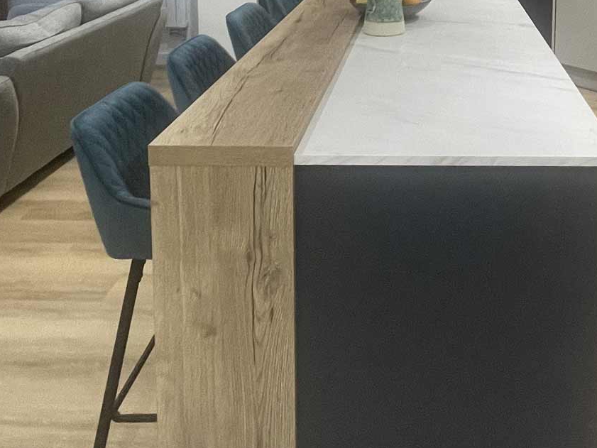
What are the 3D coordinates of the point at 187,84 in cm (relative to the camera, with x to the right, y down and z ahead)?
(-28, -35, 335)

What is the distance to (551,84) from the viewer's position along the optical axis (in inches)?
121

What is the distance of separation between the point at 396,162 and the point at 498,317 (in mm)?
341

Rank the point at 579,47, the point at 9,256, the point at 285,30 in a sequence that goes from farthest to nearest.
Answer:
the point at 579,47
the point at 9,256
the point at 285,30

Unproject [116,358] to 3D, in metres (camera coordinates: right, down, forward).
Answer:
(-0.38, 0.28, 2.72)

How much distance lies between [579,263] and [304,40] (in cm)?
148

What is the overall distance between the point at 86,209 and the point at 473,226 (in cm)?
345

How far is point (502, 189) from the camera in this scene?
2311 millimetres

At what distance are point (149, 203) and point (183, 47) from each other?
1.02 metres

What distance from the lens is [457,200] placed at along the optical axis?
2322mm

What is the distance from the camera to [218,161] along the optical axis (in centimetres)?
226

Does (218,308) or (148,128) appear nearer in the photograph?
(218,308)

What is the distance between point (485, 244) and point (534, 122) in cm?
37

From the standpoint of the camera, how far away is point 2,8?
31.0 ft

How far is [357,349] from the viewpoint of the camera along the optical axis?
93.7 inches

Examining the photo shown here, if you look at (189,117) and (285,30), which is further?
(285,30)

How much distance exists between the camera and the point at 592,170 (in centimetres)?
229

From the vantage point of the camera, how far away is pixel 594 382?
236 centimetres

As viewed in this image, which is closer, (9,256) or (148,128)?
(148,128)

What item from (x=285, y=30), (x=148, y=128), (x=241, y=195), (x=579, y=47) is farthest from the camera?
(x=579, y=47)

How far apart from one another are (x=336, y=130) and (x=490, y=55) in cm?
116

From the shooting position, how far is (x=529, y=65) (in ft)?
11.0

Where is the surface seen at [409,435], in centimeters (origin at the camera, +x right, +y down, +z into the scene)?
(21, 39, 242)
